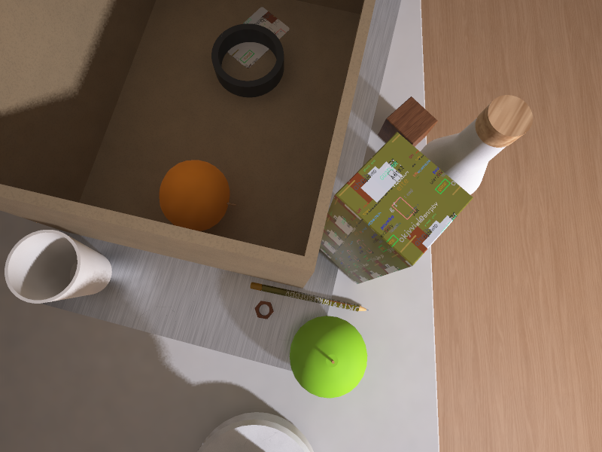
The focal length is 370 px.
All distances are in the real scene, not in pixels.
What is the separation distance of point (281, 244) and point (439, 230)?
0.768 feet

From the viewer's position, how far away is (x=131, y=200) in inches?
17.91

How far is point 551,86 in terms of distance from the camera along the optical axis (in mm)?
1491

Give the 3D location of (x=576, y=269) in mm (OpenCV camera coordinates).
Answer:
(997, 157, 1333)

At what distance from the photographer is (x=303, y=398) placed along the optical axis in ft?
1.366

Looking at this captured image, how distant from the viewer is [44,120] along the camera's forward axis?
36.9 cm

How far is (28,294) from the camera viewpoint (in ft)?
1.165

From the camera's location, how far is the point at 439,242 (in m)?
1.340

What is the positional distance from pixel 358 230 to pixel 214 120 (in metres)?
0.295

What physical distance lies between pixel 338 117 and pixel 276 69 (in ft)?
0.861

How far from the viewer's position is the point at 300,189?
464 mm

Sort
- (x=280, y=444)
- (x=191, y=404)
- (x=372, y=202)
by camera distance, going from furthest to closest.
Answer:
(x=191, y=404)
(x=280, y=444)
(x=372, y=202)

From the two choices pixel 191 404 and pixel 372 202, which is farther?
pixel 191 404

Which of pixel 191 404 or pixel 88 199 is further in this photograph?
pixel 88 199

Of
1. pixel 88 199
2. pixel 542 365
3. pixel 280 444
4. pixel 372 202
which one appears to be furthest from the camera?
pixel 542 365

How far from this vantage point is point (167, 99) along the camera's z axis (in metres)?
0.485

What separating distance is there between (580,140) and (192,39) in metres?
1.561

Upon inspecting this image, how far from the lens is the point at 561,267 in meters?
1.333

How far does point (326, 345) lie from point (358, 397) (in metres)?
0.108

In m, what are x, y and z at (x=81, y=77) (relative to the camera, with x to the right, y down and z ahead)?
(-0.242, -0.164, 0.407)

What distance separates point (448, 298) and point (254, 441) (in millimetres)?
1084

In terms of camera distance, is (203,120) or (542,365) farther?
(542,365)

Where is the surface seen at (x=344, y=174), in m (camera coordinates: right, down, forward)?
(0.056, -0.066, 0.473)
